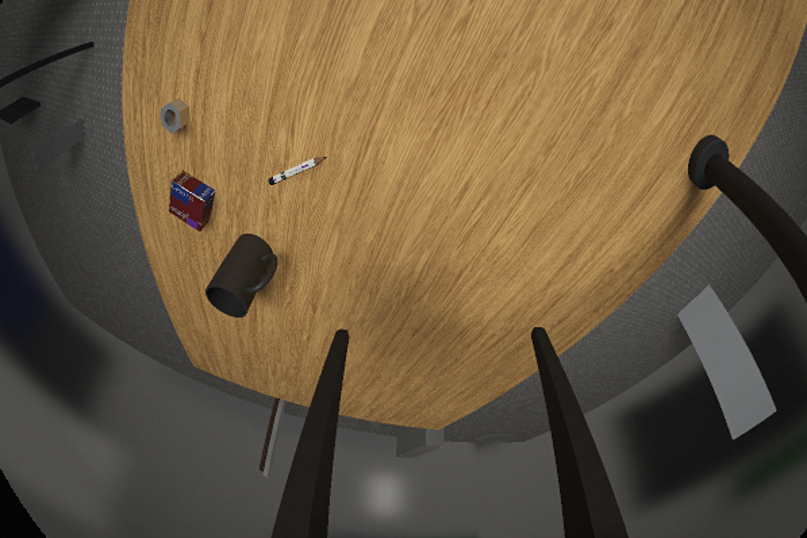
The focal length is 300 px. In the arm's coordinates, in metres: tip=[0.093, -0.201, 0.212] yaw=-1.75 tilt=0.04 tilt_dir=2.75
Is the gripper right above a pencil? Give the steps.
Pencil: pixel (295, 170)
Spot straight below the gripper: (431, 139)
Offset right in the image ≈ -0.165 m
Offset up in the image ≈ -0.032 m
Image right, in the arm's axes = (cos(yaw), sin(yaw)) = (cos(-1.75), sin(-1.75)) = (-0.178, -0.984)
Image up, in the arm's axes = (-sin(yaw), cos(yaw)) = (0.984, -0.178)
Move = offset right × image right + offset up × image up = -0.165 × (-0.178, -0.984) + (-0.032) × (0.984, -0.178) = (-0.002, 0.168) m
New position = tip + move = (0.093, -0.201) + (-0.002, 0.168) = (0.091, -0.033) m
Distance to move = √((-0.002)² + 0.168²) = 0.168 m
Lined up (within 0.02 m)? 0.168 ≥ 0.02, so no
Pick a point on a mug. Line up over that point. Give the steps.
Mug: pixel (241, 276)
Spot straight below the gripper: (431, 139)
Offset right in the image ≈ -0.255 m
Offset up in the image ≈ -0.148 m
Image right, in the arm's axes = (cos(yaw), sin(yaw)) = (cos(-1.75), sin(-1.75)) = (-0.178, -0.984)
Image up, in the arm's axes = (-sin(yaw), cos(yaw)) = (0.984, -0.178)
Move = offset right × image right + offset up × image up = -0.255 × (-0.178, -0.984) + (-0.148) × (0.984, -0.178) = (-0.100, 0.277) m
New position = tip + move = (0.093, -0.201) + (-0.100, 0.277) = (-0.007, 0.076) m
Distance to move = √((-0.100)² + 0.277²) = 0.294 m
Lined up before moving (within 0.02 m)? 0.294 ≥ 0.02, so no
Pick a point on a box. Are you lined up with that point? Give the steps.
Box: pixel (191, 200)
Spot straight below the gripper: (431, 139)
Offset right in the image ≈ -0.337 m
Offset up in the image ≈ -0.055 m
Image right, in the arm's axes = (cos(yaw), sin(yaw)) = (cos(-1.75), sin(-1.75)) = (-0.178, -0.984)
Image up, in the arm's axes = (-sin(yaw), cos(yaw)) = (0.984, -0.178)
Move = offset right × image right + offset up × image up = -0.337 × (-0.178, -0.984) + (-0.055) × (0.984, -0.178) = (0.006, 0.341) m
New position = tip + move = (0.093, -0.201) + (0.006, 0.341) = (0.099, 0.140) m
Distance to move = √(0.006² + 0.341²) = 0.341 m
Lined up (within 0.02 m)? 0.341 ≥ 0.02, so no
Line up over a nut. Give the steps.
Nut: pixel (169, 116)
Spot straight below the gripper: (431, 139)
Offset right in the image ≈ -0.347 m
Offset up in the image ≈ 0.066 m
Image right, in the arm's axes = (cos(yaw), sin(yaw)) = (cos(-1.75), sin(-1.75)) = (-0.178, -0.984)
Image up, in the arm's axes = (-sin(yaw), cos(yaw)) = (0.984, -0.178)
Move = offset right × image right + offset up × image up = -0.347 × (-0.178, -0.984) + 0.066 × (0.984, -0.178) = (0.127, 0.330) m
New position = tip + move = (0.093, -0.201) + (0.127, 0.330) = (0.220, 0.129) m
Distance to move = √(0.127² + 0.330²) = 0.354 m
Lined up before moving (within 0.02 m)? 0.354 ≥ 0.02, so no
